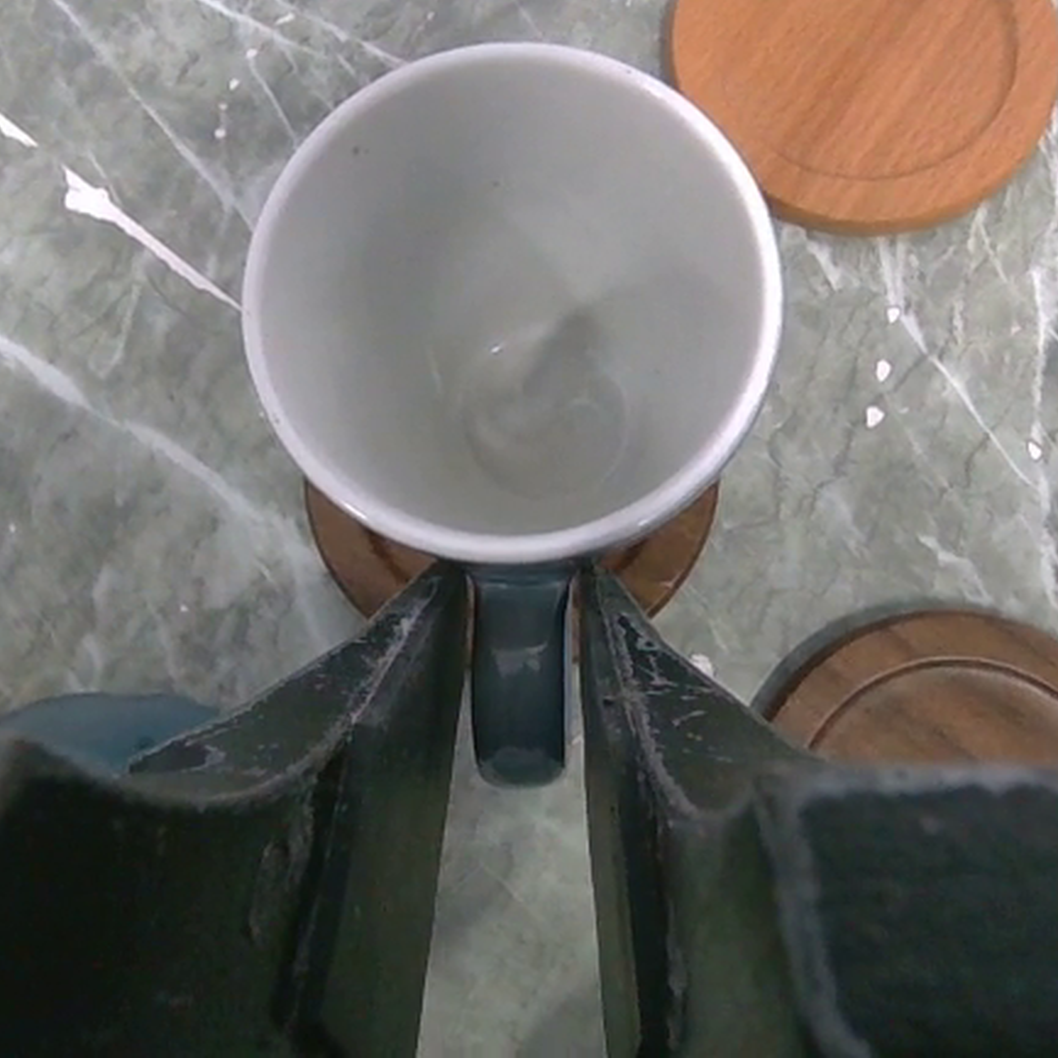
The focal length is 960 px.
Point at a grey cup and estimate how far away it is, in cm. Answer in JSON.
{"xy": [514, 301], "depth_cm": 16.7}
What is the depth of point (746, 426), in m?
0.12
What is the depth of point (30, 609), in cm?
21.3
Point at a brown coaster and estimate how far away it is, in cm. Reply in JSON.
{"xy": [665, 558], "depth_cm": 20.2}
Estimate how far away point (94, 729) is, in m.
0.20
